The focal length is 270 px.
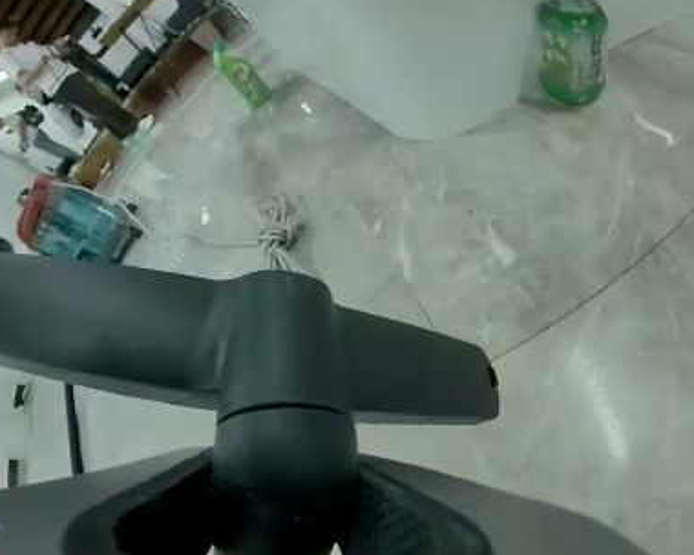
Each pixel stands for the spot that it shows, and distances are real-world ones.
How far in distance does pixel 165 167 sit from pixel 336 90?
0.963m

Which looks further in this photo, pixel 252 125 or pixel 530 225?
pixel 252 125

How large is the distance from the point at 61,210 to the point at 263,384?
1.172m

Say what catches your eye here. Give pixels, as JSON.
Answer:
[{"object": "green bottle", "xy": [570, 50]}, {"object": "black T-shaped nozzle", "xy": [234, 329]}]

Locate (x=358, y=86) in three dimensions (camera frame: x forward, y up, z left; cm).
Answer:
(48.5, 35.5, -3.6)

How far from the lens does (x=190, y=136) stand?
110.4 centimetres

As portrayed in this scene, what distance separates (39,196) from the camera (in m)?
0.602

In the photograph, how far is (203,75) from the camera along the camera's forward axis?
5.600 feet

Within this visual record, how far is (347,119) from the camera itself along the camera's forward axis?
0.581m

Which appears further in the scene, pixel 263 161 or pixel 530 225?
pixel 263 161

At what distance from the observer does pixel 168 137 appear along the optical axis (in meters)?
1.348

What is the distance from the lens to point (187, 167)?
0.939m

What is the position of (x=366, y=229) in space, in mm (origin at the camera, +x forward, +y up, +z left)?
(432, 74, -30)

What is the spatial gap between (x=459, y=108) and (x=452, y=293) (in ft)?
0.957

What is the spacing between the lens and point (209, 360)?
0.091 meters

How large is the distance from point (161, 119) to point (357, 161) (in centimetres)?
222.4

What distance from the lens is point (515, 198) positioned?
35.6 centimetres

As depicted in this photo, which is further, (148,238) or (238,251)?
(148,238)
